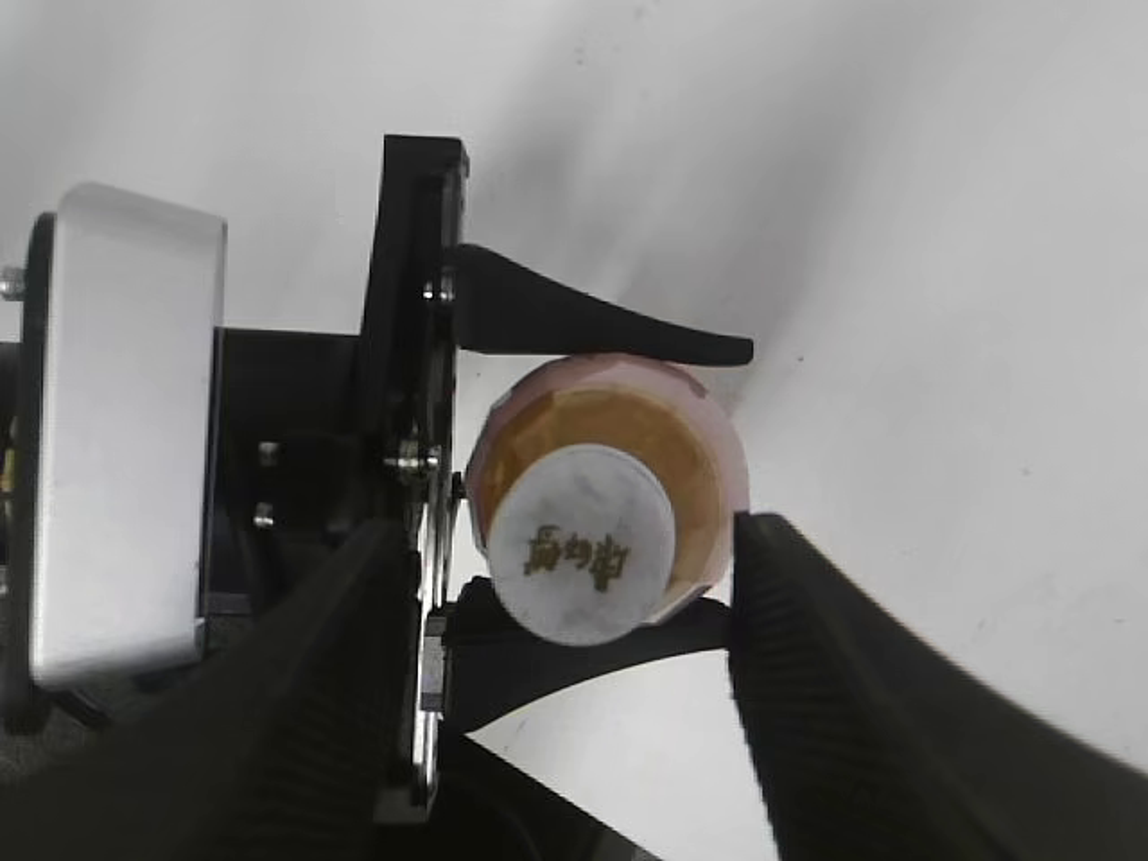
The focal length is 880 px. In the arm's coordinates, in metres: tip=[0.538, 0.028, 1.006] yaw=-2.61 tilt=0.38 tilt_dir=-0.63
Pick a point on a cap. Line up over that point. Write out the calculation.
Cap: at (583, 553)
Where the gripper would land: (579, 560)
Error right in the picture ≈ 0.001 m
Error up in the picture ≈ 0.001 m
Picture right, in the arm's axes = (cos(yaw), sin(yaw)) = (cos(-2.61), sin(-2.61)) = (-0.862, -0.507)
Picture up, in the arm's axes = (-sin(yaw), cos(yaw)) = (0.507, -0.862)
Move = error right × picture right + error up × picture up = 0.001 × (-0.862, -0.507) + 0.001 × (0.507, -0.862) = (0.000, -0.001) m
Target = tip + move = (0.538, 0.028) + (0.000, -0.001) = (0.538, 0.027) m
Distance to move = √(0.000² + (-0.001)²) = 0.001 m
Lined up before moving (within 0.02 m)? 0.001 < 0.02, so yes
